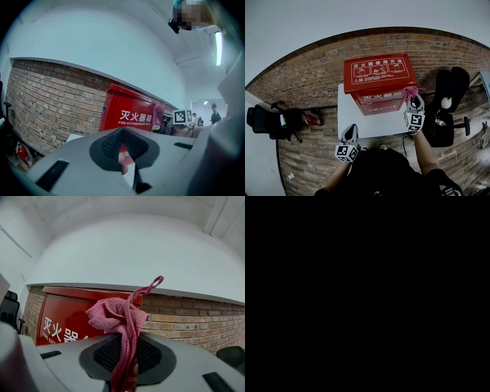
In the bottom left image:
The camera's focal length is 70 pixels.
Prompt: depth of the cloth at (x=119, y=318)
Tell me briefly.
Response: The depth is 0.097 m.

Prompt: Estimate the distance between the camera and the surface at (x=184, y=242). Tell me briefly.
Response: Maybe 0.493 m.

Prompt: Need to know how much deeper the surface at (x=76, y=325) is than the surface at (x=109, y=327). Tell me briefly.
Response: 0.048 m farther.

